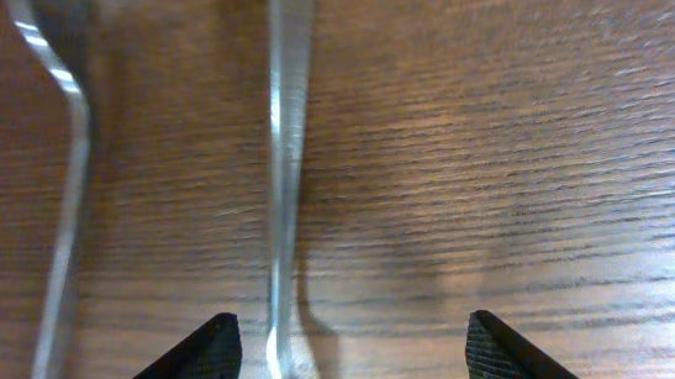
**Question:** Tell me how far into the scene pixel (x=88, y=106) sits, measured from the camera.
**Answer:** Roughly 11.0cm from the viewpoint.

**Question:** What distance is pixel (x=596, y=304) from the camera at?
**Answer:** Depth: 9.9cm.

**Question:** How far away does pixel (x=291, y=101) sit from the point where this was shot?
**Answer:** I'd say 9.9cm.

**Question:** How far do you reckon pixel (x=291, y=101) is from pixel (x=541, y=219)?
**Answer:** approx 6.8cm

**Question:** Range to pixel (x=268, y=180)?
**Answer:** Around 10.6cm.

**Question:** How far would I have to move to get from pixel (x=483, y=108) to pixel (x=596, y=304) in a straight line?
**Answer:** Approximately 5.9cm.

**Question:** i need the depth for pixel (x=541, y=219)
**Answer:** The depth is 9.6cm.

